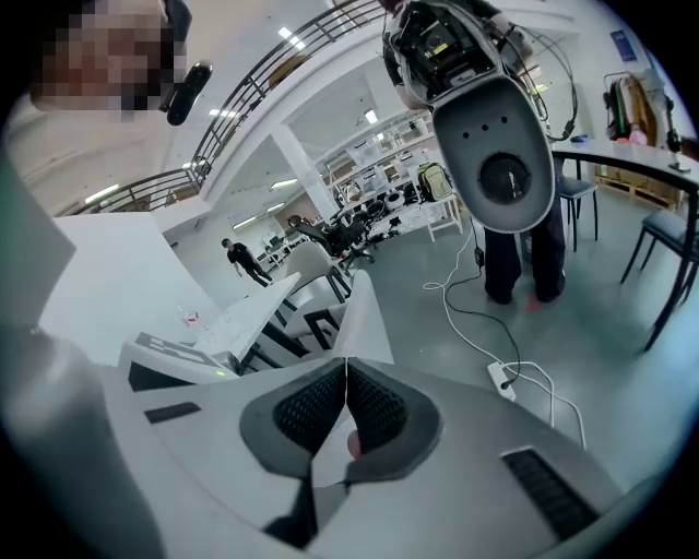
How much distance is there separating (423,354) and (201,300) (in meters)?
2.09

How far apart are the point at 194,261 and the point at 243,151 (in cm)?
324.1

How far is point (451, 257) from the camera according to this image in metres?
1.40

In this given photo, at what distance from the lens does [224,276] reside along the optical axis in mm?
4172

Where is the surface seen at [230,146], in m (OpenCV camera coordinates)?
(-2.012, -2.245, 2.019)

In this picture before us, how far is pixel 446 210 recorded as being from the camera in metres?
2.22

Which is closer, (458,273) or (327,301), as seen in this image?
(327,301)

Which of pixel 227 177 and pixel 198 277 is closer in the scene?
pixel 227 177

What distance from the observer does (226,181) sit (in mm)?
2543

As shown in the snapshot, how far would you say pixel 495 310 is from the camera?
78.7 cm

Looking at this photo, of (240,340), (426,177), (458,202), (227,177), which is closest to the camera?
(240,340)

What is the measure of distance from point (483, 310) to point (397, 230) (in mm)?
2085

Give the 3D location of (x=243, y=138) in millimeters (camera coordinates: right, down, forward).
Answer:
(-1709, -2265, 1918)

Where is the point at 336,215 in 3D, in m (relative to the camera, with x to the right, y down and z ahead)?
(-0.177, -0.937, 2.389)

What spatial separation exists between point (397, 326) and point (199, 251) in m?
5.29

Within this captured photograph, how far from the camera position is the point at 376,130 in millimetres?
1746

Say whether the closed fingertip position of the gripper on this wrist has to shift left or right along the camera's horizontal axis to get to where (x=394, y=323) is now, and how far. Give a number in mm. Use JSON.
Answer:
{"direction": "right", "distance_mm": 345}

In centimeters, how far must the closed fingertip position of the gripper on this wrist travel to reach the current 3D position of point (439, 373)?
89.0

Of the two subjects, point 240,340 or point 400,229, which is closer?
point 240,340

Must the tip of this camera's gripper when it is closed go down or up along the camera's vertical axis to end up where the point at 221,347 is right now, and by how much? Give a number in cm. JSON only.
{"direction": "down", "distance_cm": 17.6}

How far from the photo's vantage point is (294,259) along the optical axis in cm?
114.9

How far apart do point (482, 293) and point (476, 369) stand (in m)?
0.54

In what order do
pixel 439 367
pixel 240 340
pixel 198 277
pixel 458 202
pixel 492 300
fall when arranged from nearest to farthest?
pixel 240 340
pixel 439 367
pixel 492 300
pixel 458 202
pixel 198 277

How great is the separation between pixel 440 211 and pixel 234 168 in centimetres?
364.3

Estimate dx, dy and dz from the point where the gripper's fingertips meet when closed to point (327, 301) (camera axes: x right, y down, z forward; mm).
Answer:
(-129, 97, 916)

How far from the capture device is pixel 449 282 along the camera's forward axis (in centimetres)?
118.5

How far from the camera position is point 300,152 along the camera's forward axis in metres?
2.07
